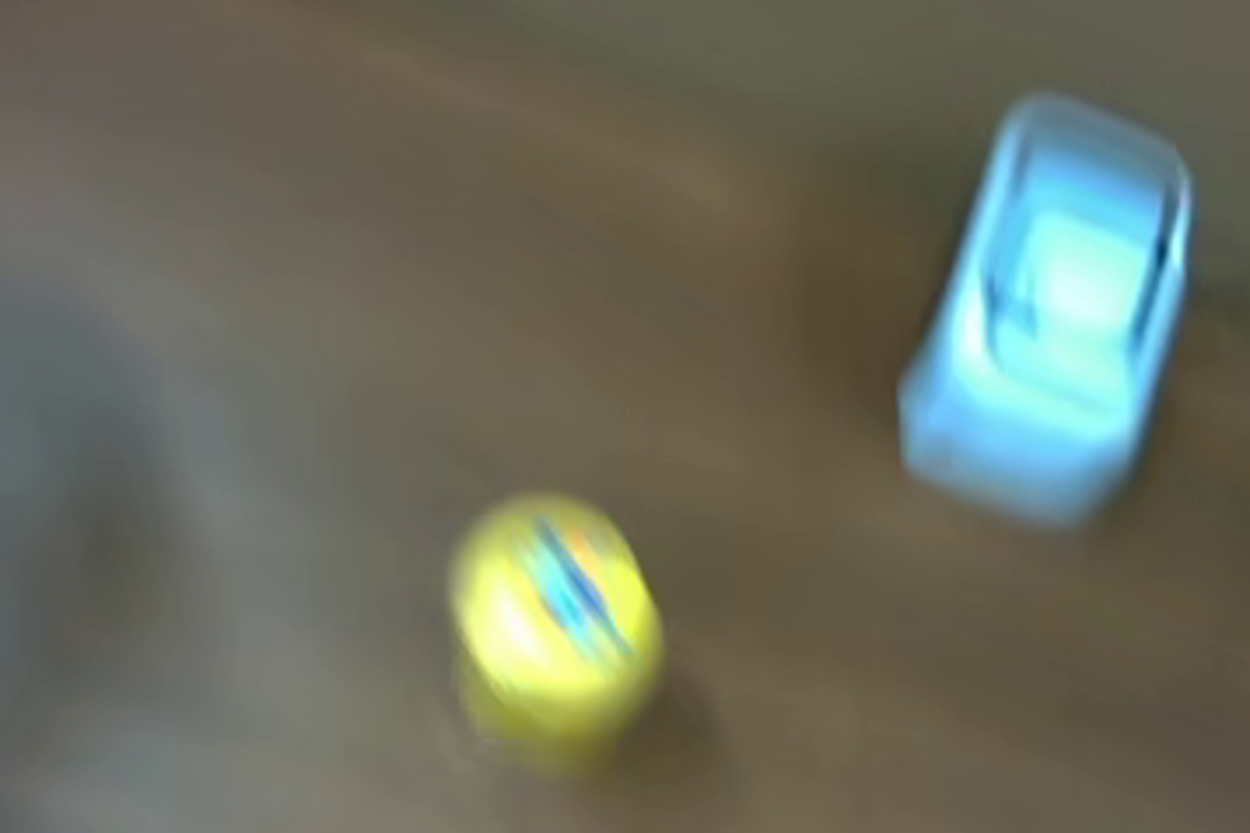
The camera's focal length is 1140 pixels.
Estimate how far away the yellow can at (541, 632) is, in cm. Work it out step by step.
True size ≈ 6.2 cm
Opposite edges: (463, 644), (657, 616)
Size in the image = √((657 - 463)² + (644 - 616)²) = 196 px
Depth = focal length · true size / size in the image = 1140 · 6.2 / 196 = 36.1 cm
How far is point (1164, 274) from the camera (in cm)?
49.1
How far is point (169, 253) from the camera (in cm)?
47.6
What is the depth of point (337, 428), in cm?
46.3
